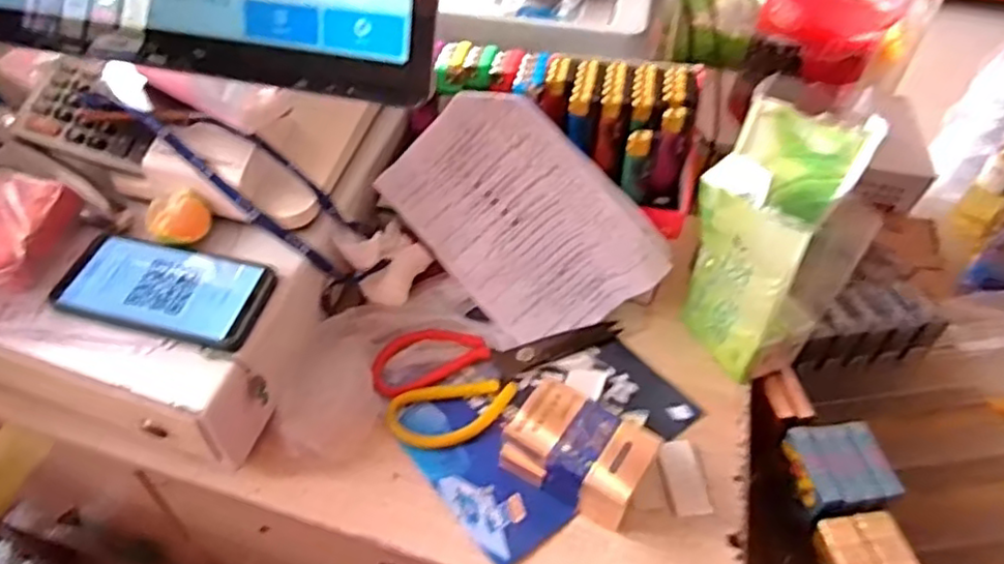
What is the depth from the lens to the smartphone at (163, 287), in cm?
47.8
